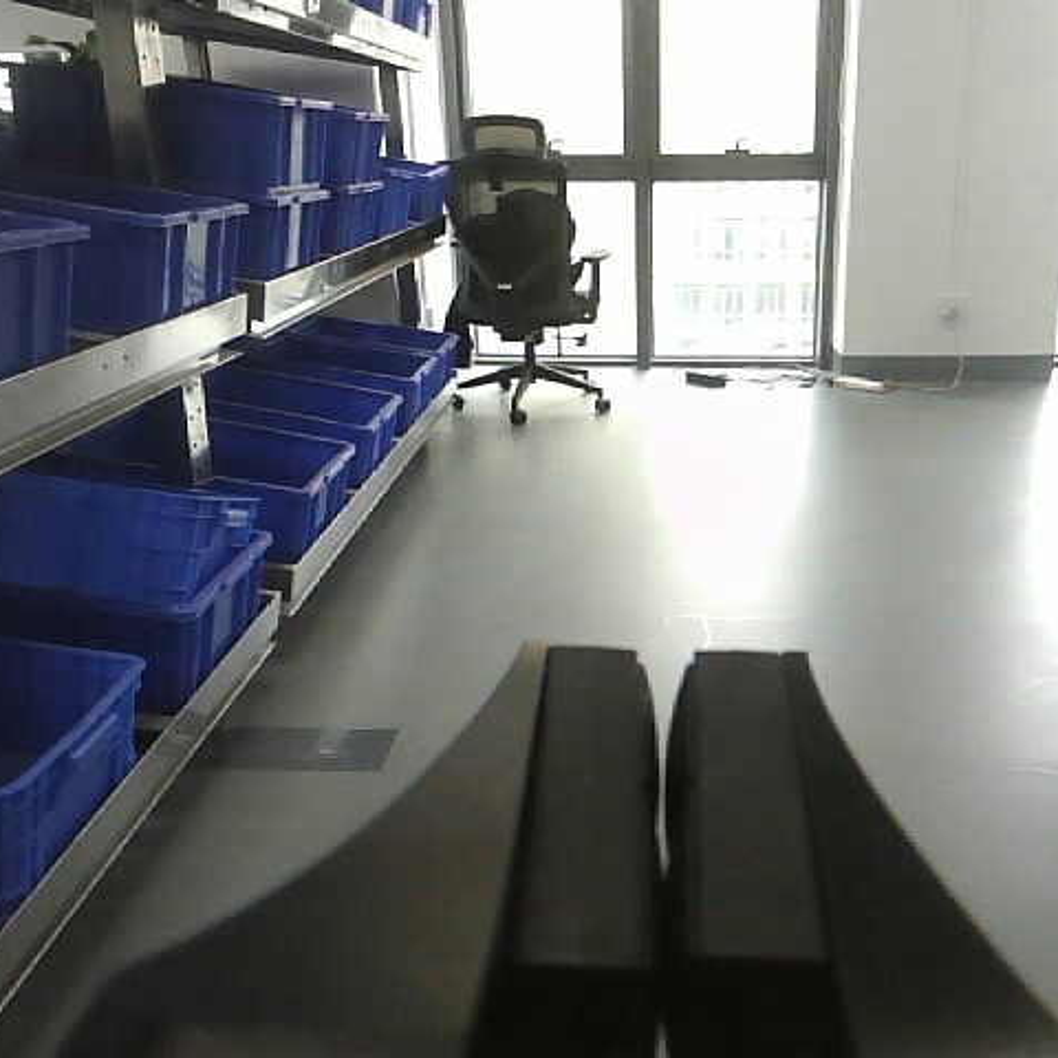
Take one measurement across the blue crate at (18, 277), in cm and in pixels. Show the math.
Actual size ≈ 17.5 cm
Endpoints: (18, 214), (18, 371)
Size in pixels = 371 - 214 = 157 px
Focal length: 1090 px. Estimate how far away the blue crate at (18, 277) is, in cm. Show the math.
Distance from the camera = focal length * actual size / size in pixels = 1090 * 17.5 / 157 = 121.5 cm
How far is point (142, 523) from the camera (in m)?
1.497
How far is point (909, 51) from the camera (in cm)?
438.4
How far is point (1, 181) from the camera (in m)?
1.677
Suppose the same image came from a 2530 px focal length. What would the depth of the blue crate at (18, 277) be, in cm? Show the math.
Distance from the camera = focal length * actual size / size in pixels = 2530 * 17.5 / 157 = 282.0 cm
